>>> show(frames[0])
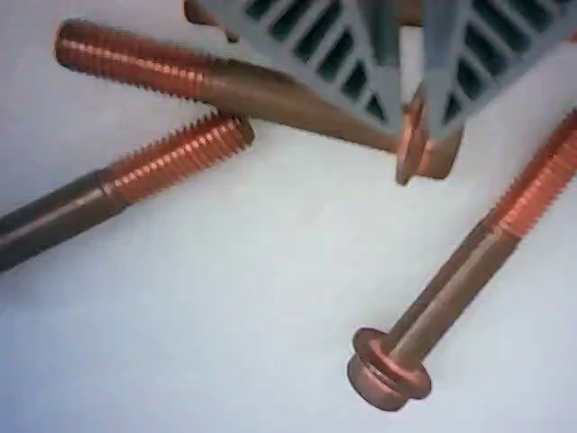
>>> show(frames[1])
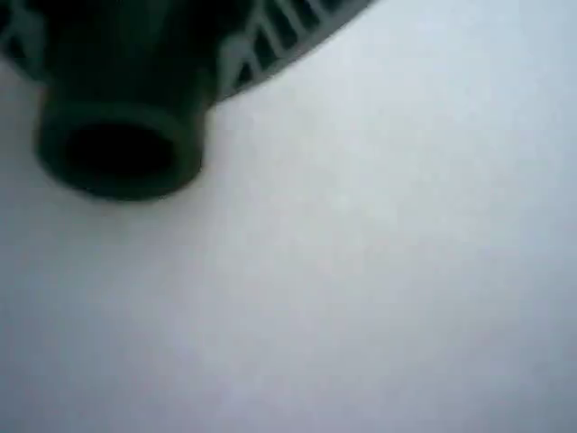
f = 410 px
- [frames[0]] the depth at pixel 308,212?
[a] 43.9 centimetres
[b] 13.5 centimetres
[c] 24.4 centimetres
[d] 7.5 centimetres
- b
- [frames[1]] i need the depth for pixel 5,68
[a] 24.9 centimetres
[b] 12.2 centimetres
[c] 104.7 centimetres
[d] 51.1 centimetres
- b
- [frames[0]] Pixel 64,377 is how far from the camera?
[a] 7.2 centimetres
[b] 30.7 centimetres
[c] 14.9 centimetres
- c
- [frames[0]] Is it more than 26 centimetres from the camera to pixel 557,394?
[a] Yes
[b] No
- b
